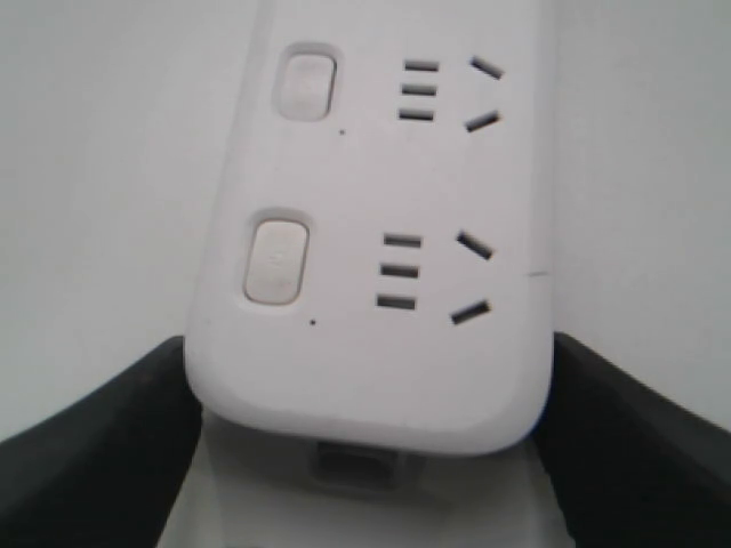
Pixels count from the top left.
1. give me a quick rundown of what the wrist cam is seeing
A white power strip with rounded corners sits between two dark, blurry gripper fingers at the lower left and right. Its visible face has two rocker-style buttons on the left and two groups of socket slots on the right. The background is a plain, pale grey surface.
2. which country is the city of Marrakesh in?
Marrakesh is in Morocco.
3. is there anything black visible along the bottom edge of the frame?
Yes, on both sides.
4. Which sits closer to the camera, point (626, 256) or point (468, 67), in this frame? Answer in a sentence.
Comparing point (626, 256) with point (468, 67), the nearer to the camera is point (468, 67).
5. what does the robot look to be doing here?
Gripping or picking up a power strip.
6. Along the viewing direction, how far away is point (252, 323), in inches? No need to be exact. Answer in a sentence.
Relative to the camera, point (252, 323) sits at a depth of 4 inches.
